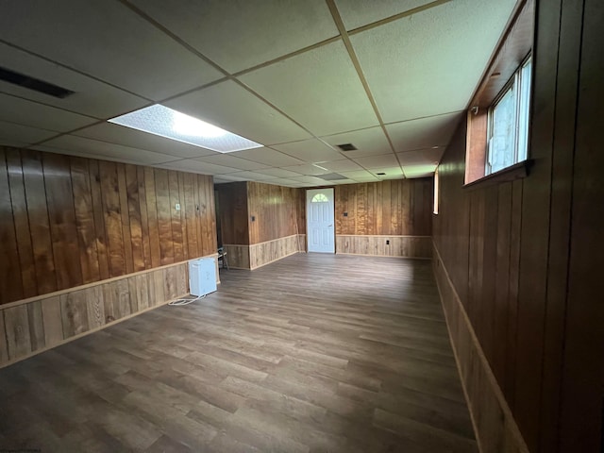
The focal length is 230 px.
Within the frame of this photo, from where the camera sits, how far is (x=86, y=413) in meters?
1.76

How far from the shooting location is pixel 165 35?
982 millimetres

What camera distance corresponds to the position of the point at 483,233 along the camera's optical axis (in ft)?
4.68

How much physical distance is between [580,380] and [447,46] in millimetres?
1376

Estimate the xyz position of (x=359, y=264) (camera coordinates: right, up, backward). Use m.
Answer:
(1.56, -1.04, -6.25)

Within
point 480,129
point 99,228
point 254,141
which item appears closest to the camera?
point 480,129

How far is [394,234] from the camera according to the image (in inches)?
279

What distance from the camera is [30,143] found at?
93.4 inches

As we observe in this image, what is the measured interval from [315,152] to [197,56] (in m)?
2.09

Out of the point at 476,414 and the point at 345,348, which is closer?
the point at 476,414

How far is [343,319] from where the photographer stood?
10.3 feet

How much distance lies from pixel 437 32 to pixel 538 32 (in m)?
0.36

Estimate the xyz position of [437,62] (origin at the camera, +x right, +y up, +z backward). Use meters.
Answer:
(0.73, 0.89, -1.24)

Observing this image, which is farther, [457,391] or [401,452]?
[457,391]

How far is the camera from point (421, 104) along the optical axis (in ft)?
5.73

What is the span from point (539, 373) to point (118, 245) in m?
4.36

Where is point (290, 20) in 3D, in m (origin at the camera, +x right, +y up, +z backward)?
(-0.05, 0.84, -0.94)

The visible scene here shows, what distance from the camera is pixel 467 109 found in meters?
1.84

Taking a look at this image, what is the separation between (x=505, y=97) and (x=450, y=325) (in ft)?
7.66

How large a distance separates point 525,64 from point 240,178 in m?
5.01

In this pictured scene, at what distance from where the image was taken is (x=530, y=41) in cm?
100

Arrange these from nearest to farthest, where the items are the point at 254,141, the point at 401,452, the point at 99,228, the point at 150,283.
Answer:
the point at 401,452, the point at 254,141, the point at 99,228, the point at 150,283
